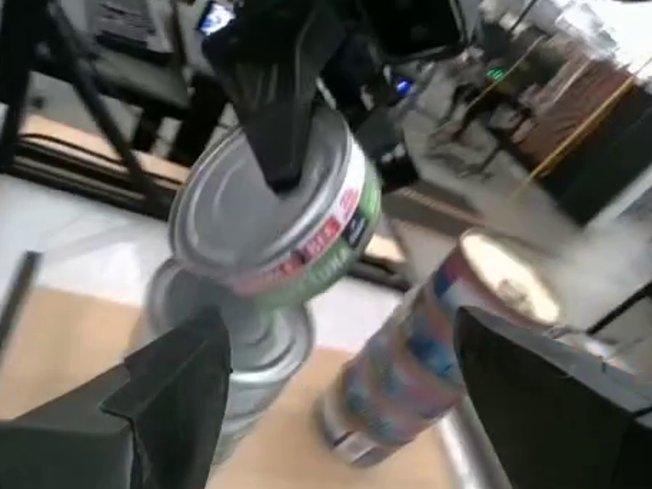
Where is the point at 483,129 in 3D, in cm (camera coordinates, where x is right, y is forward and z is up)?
(187.1, 550.5, 136.8)

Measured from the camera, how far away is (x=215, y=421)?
8.8 centimetres

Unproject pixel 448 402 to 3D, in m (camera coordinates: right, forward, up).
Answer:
(0.088, 0.335, -0.114)

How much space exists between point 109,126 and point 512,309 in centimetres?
54.7

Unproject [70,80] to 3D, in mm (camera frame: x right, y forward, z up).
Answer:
(-315, 551, 202)

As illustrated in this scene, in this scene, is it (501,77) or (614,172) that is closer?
(501,77)

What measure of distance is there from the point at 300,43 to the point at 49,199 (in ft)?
1.89

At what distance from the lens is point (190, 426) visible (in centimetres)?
7.6

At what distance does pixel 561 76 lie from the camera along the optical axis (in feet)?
14.95

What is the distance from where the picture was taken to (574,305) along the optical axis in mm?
3739

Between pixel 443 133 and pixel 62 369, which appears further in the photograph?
pixel 443 133

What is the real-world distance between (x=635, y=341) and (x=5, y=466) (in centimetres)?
420.2

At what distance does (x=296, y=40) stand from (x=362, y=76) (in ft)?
0.18

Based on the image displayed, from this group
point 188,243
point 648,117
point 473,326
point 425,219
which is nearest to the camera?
point 473,326

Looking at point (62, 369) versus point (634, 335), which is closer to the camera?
point (62, 369)

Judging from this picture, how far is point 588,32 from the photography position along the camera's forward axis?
4.55 metres

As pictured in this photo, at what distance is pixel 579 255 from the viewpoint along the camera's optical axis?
193.75 inches

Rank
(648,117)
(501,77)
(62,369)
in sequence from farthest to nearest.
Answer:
1. (648,117)
2. (501,77)
3. (62,369)

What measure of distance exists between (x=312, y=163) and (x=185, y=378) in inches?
4.56

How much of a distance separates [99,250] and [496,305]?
52.3 cm

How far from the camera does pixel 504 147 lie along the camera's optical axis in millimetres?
5555

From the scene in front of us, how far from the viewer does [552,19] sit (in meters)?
4.58

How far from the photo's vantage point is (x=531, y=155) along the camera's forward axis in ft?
18.38
